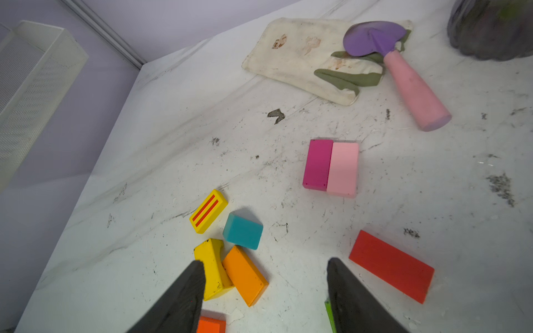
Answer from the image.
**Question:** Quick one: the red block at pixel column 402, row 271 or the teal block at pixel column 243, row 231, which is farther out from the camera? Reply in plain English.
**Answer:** The teal block lies farther out.

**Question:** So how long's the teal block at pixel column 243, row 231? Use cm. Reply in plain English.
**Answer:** close to 4.7 cm

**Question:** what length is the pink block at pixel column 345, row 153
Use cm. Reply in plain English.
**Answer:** I'd put the pink block at pixel column 345, row 153 at 6.1 cm.

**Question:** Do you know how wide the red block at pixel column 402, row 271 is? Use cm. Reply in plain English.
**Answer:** Probably around 2.9 cm.

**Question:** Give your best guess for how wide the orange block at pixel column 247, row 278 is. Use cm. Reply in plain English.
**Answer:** 3.2 cm wide.

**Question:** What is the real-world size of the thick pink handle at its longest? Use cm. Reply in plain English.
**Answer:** Looks like 10.2 cm.

